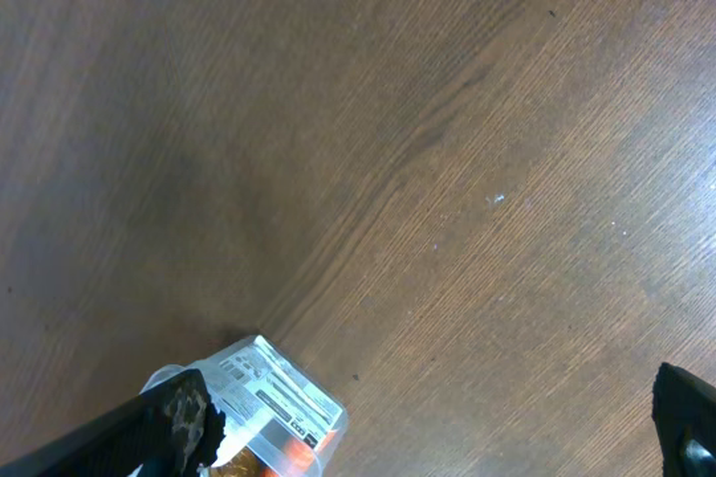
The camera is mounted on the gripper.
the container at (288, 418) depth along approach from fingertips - 15 centimeters
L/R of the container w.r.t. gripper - left
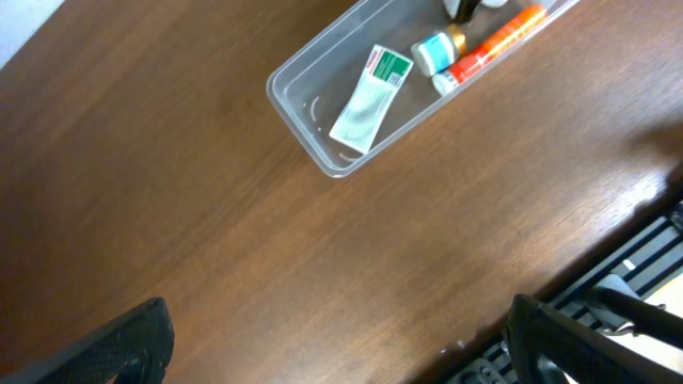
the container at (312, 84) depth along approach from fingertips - 37 centimeters
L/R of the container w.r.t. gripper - left
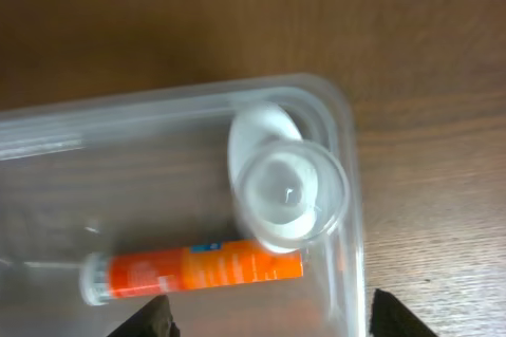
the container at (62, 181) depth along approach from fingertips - 15 centimeters
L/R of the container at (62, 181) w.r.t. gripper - left
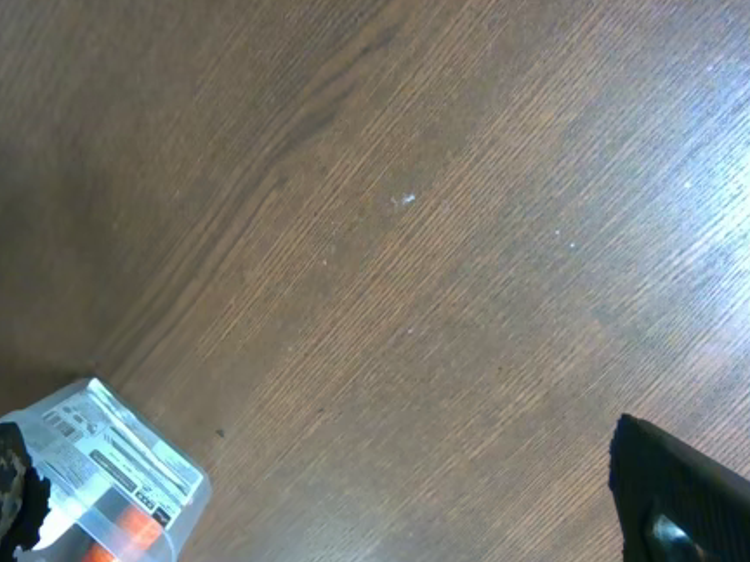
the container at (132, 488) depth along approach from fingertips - 14 centimeters
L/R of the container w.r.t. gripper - left
